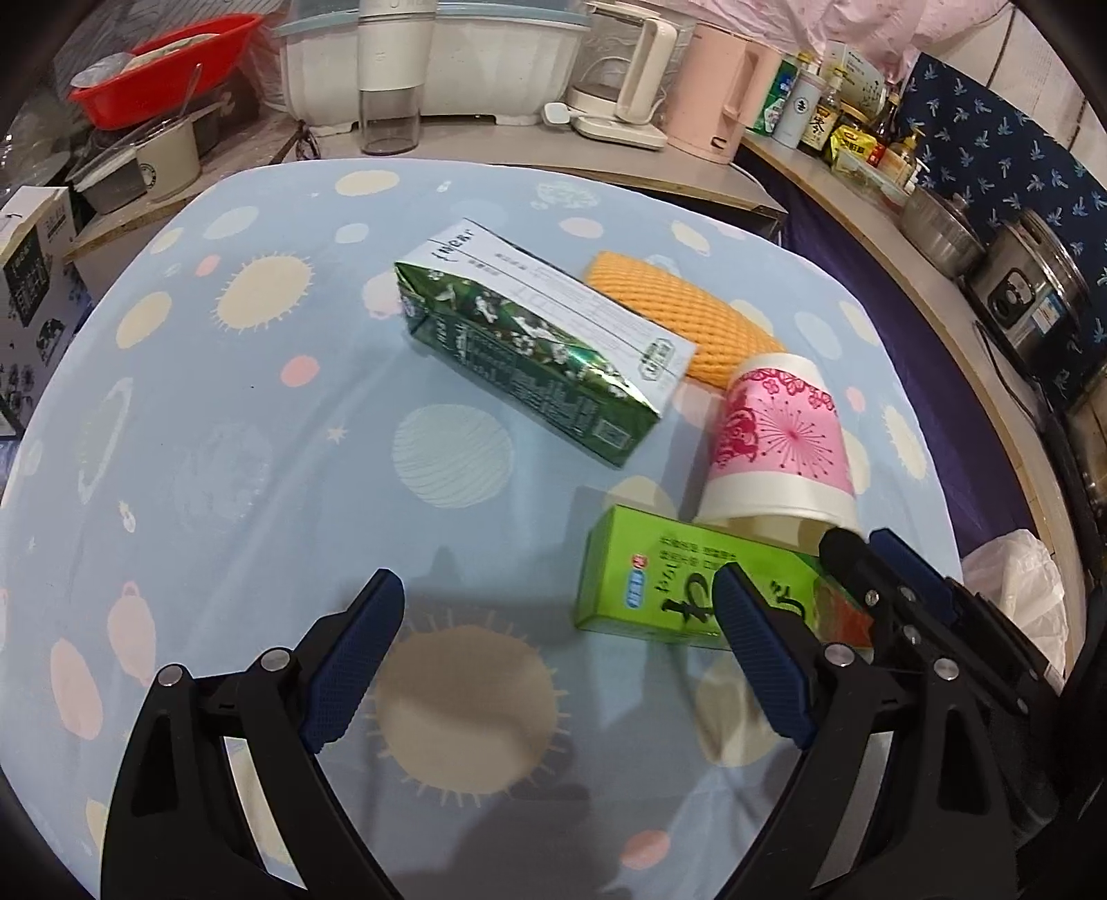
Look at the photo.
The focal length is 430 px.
After mirroring the image left-to-right, is the pink flowered paper cup on the left or right side? Answer: left
If the wrist turned the camera away from the pink flowered paper cup, would it be turning right or left? Answer: left
Suppose the photo fades out column by column, beginning on the right. Is the sun-patterned blue cloth at pixel (243, 435) gone before the middle of the picture? Answer: no
